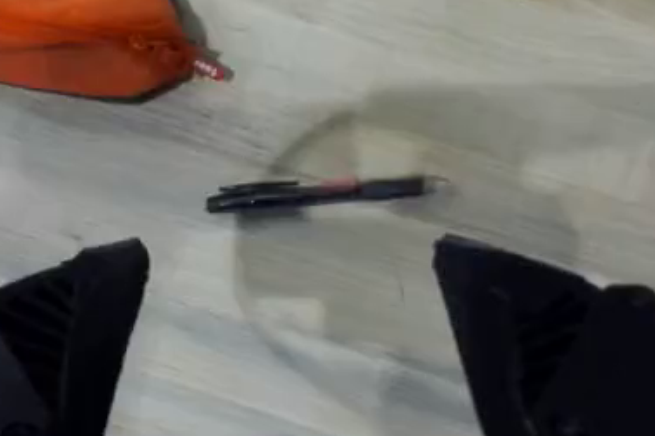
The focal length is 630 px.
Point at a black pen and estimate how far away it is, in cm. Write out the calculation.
Pixel: (272, 194)
Endpoints: (208, 200), (438, 184)
Apparent span = sqrt((438 - 208)^2 + (200 - 184)^2) = 231 px
Physical span: about 13.5 cm
Depth = focal length * physical span / apparent span = 630 * 13.5 / 231 = 36.8 cm
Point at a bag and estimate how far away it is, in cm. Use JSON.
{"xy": [26, 11], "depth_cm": 29.7}
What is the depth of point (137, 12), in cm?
31.3
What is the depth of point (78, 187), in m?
0.39
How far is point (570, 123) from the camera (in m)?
0.36
